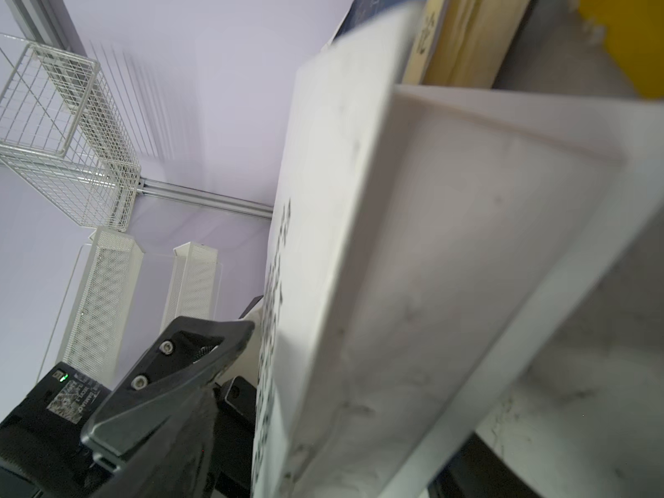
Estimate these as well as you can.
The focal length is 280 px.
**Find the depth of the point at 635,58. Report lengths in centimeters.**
8.4

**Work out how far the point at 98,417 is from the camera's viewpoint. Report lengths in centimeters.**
12.1

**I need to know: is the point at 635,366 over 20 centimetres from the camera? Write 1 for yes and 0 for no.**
0

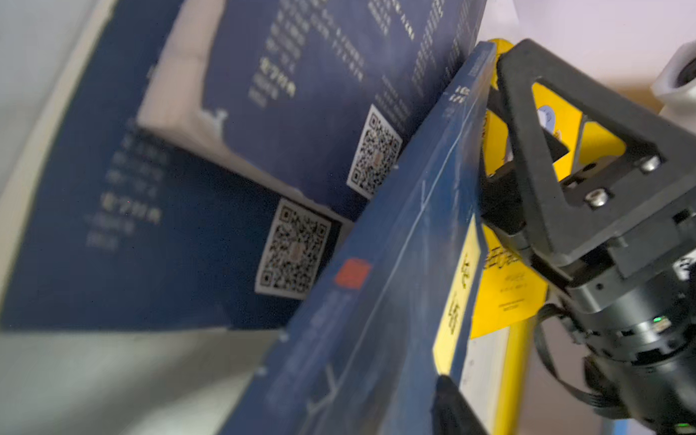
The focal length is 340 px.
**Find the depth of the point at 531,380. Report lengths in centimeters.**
64.0

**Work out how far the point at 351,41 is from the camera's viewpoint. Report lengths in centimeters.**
8.8

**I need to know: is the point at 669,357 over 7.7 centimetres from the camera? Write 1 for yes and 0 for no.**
1

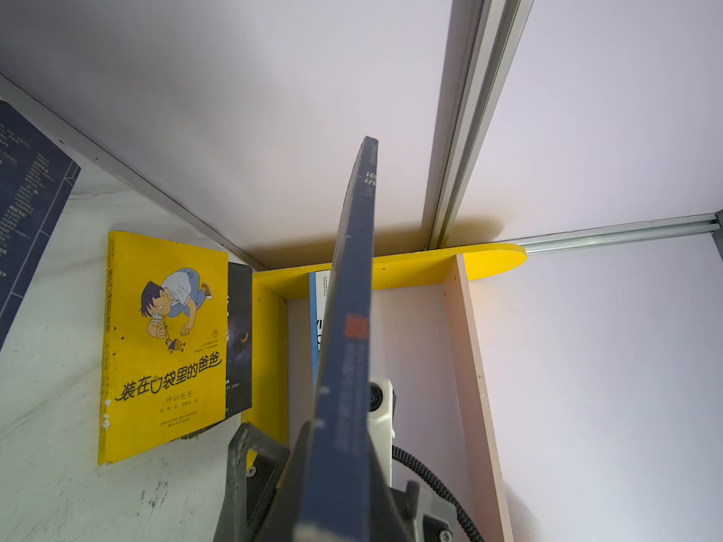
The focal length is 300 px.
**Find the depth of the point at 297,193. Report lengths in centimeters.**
45.4

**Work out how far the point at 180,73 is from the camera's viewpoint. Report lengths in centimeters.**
25.6

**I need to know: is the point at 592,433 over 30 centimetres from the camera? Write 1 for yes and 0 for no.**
1

